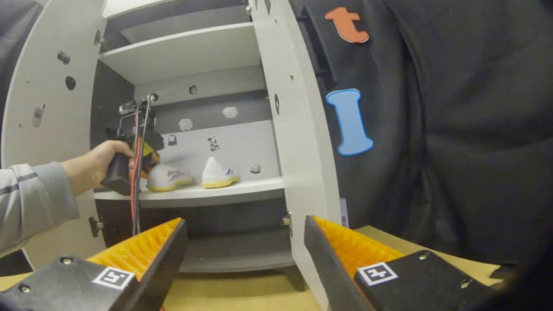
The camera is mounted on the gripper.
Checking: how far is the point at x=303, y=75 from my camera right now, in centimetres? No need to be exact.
21cm
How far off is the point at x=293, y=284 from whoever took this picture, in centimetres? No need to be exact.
49cm
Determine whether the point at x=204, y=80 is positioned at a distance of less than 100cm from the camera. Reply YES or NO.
YES
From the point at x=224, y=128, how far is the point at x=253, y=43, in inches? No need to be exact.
14in
